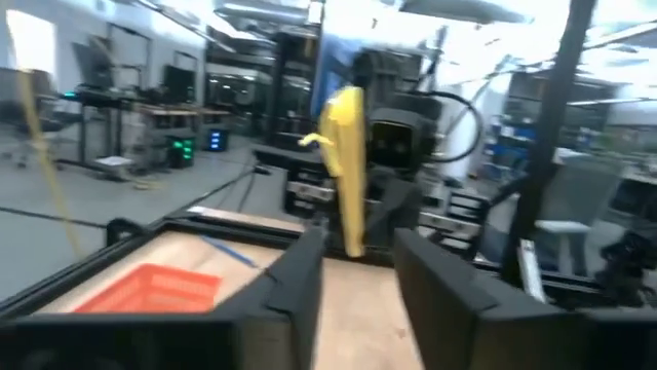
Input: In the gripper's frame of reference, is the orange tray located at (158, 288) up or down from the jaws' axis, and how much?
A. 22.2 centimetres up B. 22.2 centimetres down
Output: B
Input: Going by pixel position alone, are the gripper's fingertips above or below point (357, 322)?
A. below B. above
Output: B
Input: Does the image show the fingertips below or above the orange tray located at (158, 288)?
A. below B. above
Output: B
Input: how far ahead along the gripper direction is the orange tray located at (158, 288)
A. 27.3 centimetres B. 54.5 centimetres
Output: A
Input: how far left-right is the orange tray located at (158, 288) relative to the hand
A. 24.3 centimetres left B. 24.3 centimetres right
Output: A
